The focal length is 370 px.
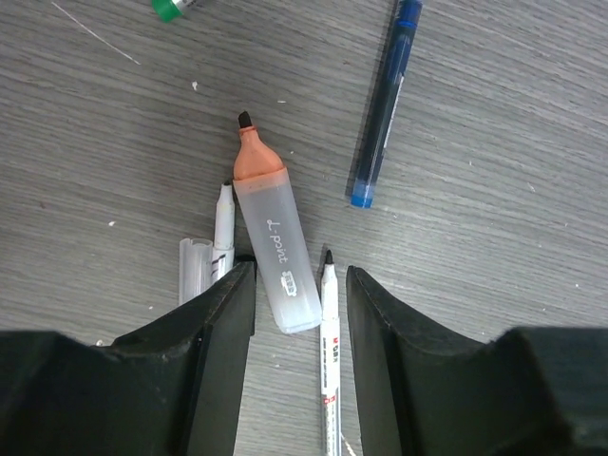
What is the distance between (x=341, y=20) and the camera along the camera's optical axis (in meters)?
0.151

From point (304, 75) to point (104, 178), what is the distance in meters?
0.098

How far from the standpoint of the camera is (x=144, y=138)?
159 millimetres

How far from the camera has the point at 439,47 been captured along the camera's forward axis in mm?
158

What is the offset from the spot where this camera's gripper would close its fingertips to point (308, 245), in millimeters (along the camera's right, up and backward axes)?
(4, 9, -31)

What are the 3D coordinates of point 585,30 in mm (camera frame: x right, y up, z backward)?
(122, 86, -161)

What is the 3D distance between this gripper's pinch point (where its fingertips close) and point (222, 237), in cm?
4.2

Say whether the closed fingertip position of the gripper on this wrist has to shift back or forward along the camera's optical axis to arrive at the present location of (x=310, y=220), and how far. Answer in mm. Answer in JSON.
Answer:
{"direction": "forward", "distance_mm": 27}

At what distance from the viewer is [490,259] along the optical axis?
19.1 centimetres

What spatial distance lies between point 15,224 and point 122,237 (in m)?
0.046

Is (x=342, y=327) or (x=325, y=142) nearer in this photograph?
(x=325, y=142)

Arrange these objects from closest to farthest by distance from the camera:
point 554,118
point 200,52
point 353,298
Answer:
point 353,298 < point 200,52 < point 554,118

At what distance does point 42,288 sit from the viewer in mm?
176

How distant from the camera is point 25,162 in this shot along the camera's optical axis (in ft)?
0.518

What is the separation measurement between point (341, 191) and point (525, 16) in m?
0.108

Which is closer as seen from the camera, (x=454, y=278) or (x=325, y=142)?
(x=325, y=142)

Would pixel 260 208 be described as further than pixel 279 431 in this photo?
No

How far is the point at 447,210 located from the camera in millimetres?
180

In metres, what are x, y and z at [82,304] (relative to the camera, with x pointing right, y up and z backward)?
(-0.108, -0.037, -0.180)

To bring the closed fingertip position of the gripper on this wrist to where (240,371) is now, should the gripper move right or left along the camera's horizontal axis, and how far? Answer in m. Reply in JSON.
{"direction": "left", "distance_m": 0.018}

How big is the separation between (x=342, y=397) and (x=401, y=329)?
5.79 inches

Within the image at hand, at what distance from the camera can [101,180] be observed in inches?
6.41

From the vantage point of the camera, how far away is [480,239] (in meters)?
0.187

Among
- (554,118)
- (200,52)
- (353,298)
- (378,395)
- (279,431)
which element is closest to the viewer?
(378,395)

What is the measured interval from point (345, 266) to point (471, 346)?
116 mm

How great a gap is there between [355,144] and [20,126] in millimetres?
142

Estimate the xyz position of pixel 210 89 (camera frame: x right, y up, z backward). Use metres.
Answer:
(-0.039, 0.058, -0.155)
